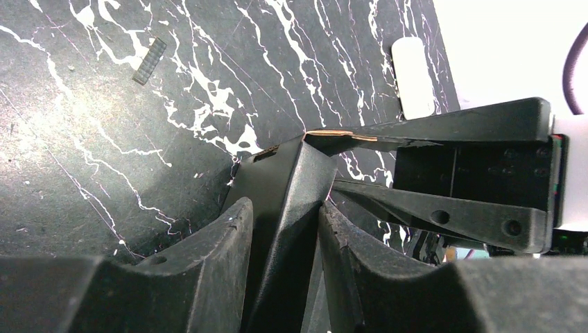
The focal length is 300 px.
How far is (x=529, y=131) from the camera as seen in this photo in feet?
0.485

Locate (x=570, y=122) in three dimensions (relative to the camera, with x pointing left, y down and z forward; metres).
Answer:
(-0.145, -0.024, 0.152)

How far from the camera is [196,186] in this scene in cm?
18.5

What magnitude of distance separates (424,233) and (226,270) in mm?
386

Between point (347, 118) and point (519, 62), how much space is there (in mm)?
429

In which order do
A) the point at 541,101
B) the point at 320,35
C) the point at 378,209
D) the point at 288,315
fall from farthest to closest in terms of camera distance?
the point at 320,35
the point at 378,209
the point at 541,101
the point at 288,315

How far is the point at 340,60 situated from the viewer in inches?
11.89

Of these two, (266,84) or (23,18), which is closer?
(23,18)

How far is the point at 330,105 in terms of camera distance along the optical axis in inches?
11.26

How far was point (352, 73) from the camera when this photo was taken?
1.042 feet

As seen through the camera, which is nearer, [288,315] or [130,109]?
[288,315]

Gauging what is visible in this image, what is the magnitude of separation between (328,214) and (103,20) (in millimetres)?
150

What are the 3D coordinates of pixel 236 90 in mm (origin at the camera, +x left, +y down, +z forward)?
(37, -55, 210)

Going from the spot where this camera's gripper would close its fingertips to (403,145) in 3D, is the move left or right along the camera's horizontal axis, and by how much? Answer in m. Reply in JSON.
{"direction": "right", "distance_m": 0.075}

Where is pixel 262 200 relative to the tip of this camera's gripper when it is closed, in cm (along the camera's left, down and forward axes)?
(1.1, -0.2, 0.0)

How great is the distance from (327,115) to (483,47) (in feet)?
1.434

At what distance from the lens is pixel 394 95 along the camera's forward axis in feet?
1.264

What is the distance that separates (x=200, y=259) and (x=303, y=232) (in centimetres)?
6.9

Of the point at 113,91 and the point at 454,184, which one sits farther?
the point at 454,184

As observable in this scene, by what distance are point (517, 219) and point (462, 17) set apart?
1.701ft

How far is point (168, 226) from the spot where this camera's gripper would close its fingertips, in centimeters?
7.1

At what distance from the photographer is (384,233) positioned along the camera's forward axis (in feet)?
1.131

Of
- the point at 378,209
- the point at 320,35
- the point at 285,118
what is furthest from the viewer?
the point at 320,35

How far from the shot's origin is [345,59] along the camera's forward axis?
12.16 inches

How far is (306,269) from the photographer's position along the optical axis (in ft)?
0.441

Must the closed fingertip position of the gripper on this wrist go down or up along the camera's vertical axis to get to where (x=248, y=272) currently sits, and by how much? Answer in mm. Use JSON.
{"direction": "down", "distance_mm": 27}

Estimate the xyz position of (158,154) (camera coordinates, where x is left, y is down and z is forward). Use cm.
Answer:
(7.4, -0.9, 16.9)
